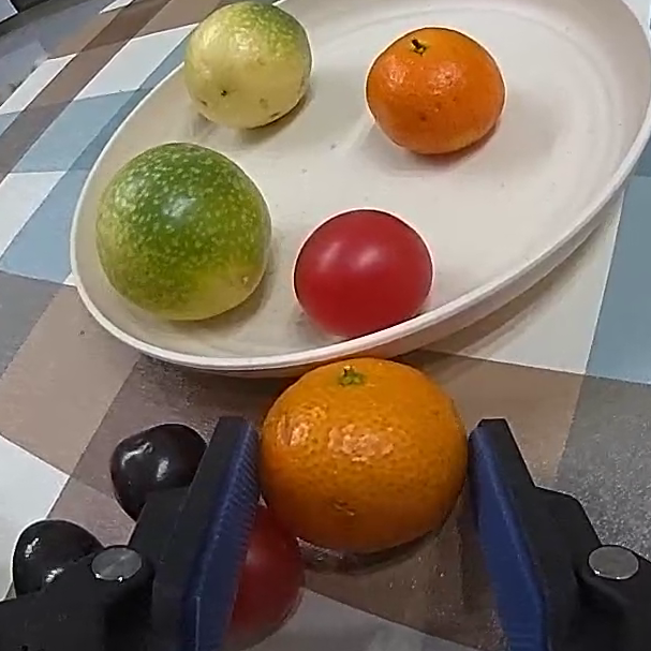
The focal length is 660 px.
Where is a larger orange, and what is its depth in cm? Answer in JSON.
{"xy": [363, 445], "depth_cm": 10.9}
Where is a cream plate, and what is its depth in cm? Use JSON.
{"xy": [500, 212], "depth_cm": 17.7}
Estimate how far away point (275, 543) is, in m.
0.116
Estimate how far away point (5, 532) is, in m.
0.170
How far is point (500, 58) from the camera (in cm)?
21.9
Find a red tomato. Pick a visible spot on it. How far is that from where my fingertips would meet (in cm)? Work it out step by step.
Where the fingertips would meet: at (366, 461), depth ≈ 12.9 cm
Red tomato: at (363, 270), depth ≈ 14.7 cm
Forward = object depth - fingertip depth = 14.7 - 12.9 = 1.8 cm
Right of the fingertips ≈ -0.1 cm
Down from the fingertips ≈ -3.9 cm
Straight-line distance = √(forward² + right² + down²) = √(1.8² + (-0.1)² + (-3.9)²) = 4.3 cm
